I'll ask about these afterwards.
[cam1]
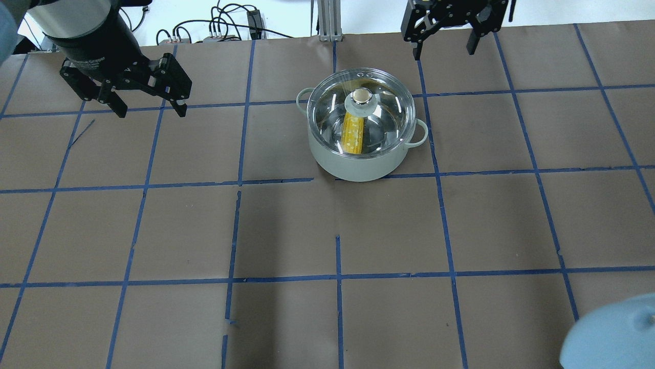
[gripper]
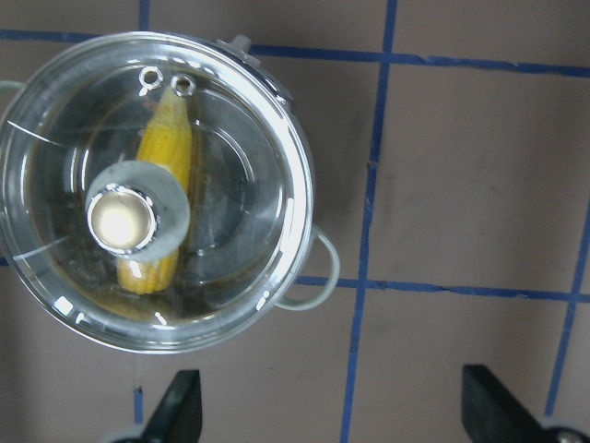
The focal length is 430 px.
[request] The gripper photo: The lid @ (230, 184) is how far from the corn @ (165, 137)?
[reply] 7.8 cm
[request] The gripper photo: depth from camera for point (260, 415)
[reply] 50.7 cm
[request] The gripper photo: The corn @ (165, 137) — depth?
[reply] 36.3 cm
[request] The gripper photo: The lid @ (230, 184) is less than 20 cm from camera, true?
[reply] No
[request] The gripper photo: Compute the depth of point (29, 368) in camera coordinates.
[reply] 50.1 cm
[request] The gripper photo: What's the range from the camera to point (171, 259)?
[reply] 38.2 cm
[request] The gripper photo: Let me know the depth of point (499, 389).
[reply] 12.6 cm
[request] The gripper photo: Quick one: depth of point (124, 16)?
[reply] 42.3 cm
